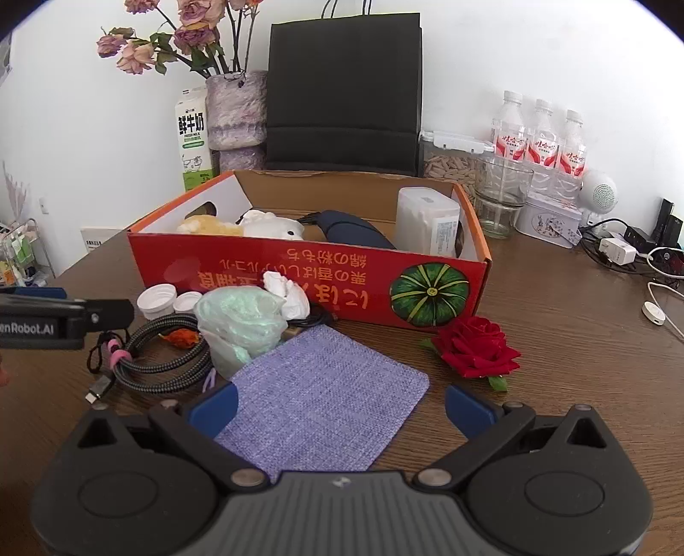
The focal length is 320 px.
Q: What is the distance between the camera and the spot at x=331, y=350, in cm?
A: 22.1 cm.
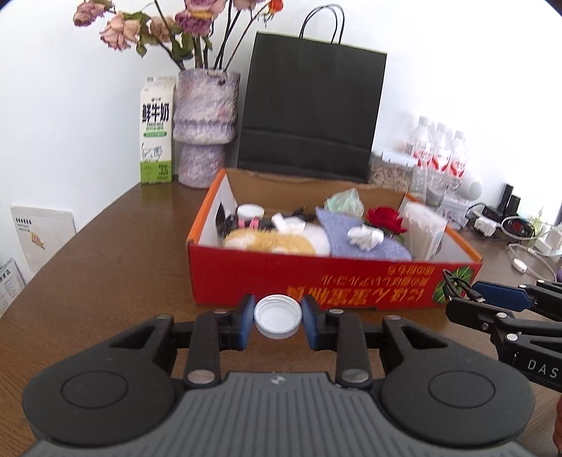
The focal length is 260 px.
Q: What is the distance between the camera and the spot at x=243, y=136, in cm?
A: 47.0 cm.
